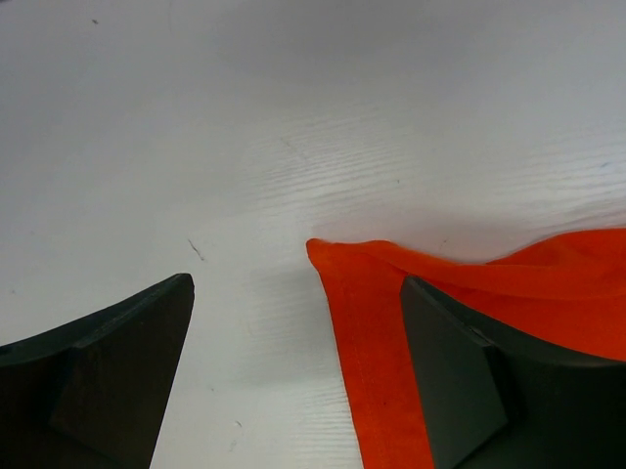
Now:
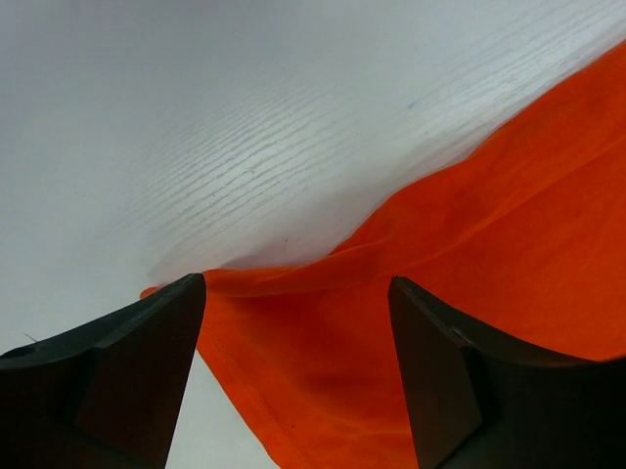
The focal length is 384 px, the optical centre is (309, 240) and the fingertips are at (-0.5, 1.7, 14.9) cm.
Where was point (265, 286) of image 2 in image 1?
[422, 268]
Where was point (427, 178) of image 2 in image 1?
[598, 231]
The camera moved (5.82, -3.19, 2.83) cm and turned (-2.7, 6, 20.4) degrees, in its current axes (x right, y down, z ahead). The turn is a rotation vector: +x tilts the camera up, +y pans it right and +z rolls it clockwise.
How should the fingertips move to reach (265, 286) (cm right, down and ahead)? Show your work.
Match in image 1: (422, 268)
Lens distortion: small
With the camera's turn undone = (422, 268) rotated by (2.7, -6, -20.4) degrees = (380, 217)
Shift in x = 380 - 265 = 115 px
Pixels from centre = 380 - 309 = 71 px
Depth = (focal length × move right - pixels from centre × move ahead) / shift = (384 × 5.82 - 71 × 2.83) / 115 = (2234.88 - 200.93) / 115 = 2033.95 / 115 = 17.7 cm
Right of the camera = (x - centre x) × depth / focal length = (265 - 309) × 17.7 / 384 = -2.0 cm
Down from the camera = (y - centre y) × depth / focal length = (286 - 240) × 17.7 / 384 = 2.1 cm
Offset = (right, down, depth) - fingertips = (-2.0, 2.1, 17.7) - (-0.5, 1.7, 14.9) = (-1.5, 0.4, 2.8) cm
Between the fingers? no
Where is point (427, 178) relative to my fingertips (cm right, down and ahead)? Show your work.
Match in image 1: (598, 231)
Lens distortion: small
With the camera's turn undone = (598, 231) rotated by (2.7, -6, -20.4) degrees = (520, 127)
Shift in x = 520 - 427 = 93 px
Pixels from centre = 520 - 309 = 211 px
Depth = (focal length × move right - pixels from centre × move ahead) / shift = (384 × 5.82 - 211 × 2.83) / 93 = (2234.88 - 597.13) / 93 = 1637.75 / 93 = 17.6 cm
Right of the camera = (x - centre x) × depth / focal length = (427 - 309) × 17.6 / 384 = 5.4 cm
Down from the camera = (y - centre y) × depth / focal length = (178 - 240) × 17.6 / 384 = -2.8 cm
Offset = (right, down, depth) - fingertips = (5.4, -2.8, 17.6) - (-0.5, 1.7, 14.9) = (5.9, -4.5, 2.7) cm
Between the fingers? no
